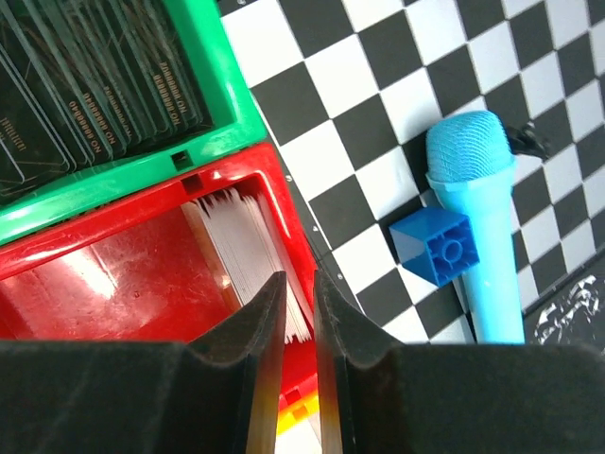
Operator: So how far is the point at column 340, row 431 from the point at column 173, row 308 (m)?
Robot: 0.186 m
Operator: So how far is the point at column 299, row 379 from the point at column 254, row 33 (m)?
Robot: 0.178 m
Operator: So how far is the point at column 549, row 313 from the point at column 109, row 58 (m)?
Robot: 0.409 m
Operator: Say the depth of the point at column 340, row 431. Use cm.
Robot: 6.1 cm
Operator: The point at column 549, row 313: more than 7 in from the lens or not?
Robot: yep
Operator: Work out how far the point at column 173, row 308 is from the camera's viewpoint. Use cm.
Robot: 22.5 cm
